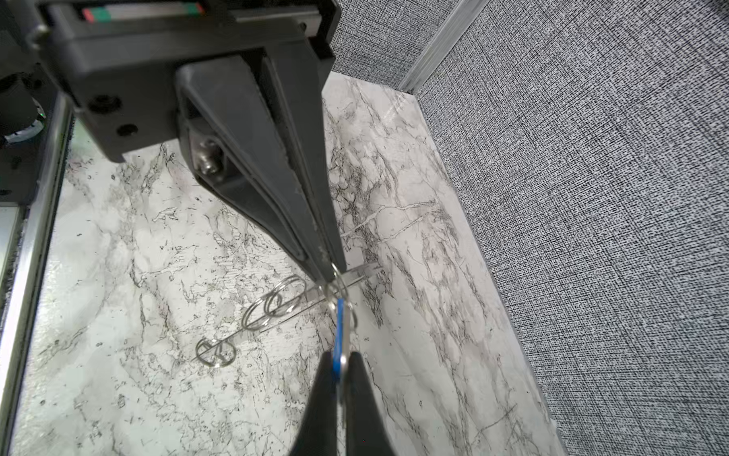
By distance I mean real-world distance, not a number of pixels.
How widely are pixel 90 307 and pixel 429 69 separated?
863 mm

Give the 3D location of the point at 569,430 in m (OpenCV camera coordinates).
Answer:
(0.376, 0.348, 0.550)

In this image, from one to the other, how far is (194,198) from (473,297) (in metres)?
0.526

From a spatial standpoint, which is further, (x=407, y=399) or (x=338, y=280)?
(x=407, y=399)

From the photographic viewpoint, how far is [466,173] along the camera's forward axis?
0.709 metres

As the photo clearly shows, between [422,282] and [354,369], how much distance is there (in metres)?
0.444

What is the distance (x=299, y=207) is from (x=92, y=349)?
0.314 meters

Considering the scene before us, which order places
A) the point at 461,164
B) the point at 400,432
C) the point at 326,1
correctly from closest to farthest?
the point at 326,1, the point at 400,432, the point at 461,164

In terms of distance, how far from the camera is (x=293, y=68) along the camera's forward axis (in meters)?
0.091

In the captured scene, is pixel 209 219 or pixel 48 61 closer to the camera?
pixel 48 61

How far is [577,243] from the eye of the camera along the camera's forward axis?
21.14 inches

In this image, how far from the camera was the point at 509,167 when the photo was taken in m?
0.626

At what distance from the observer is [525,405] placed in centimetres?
52.2

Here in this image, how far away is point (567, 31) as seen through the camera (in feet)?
1.714

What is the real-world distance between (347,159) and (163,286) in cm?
36.6

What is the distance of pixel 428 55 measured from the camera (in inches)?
29.67

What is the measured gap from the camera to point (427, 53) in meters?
0.752

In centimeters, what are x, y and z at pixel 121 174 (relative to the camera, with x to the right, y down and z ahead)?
(-31.1, -6.4, 31.8)

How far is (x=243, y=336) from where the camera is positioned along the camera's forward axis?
32.5 cm

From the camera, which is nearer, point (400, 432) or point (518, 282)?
point (400, 432)

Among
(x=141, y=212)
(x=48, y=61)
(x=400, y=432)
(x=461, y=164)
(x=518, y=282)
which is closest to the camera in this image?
(x=48, y=61)

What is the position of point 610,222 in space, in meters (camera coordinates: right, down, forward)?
(0.418, -0.010, 0.498)

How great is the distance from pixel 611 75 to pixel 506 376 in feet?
1.714
